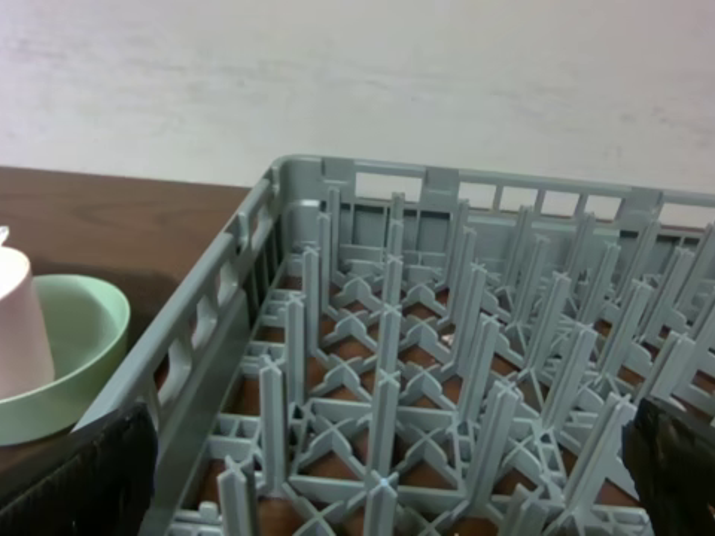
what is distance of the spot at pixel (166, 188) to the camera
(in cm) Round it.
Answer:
62
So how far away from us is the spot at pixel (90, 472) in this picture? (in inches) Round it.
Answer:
3
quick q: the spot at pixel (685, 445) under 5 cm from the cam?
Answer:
no
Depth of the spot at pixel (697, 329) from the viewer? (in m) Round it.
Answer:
0.33
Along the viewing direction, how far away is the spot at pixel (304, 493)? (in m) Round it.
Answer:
0.25
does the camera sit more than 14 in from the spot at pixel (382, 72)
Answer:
yes
